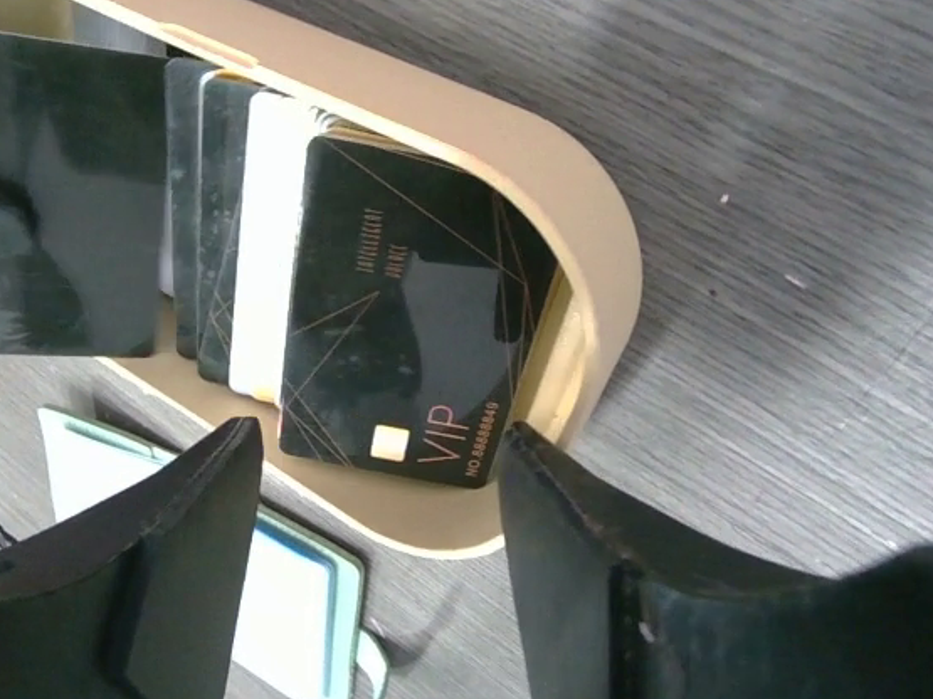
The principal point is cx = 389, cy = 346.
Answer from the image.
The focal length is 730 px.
Question: What is the position of the black VIP card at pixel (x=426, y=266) expressed in the camera frame? Axes: x right, y down, z forward. Answer in inches.
Answer: [0.3, -0.7, 6.1]

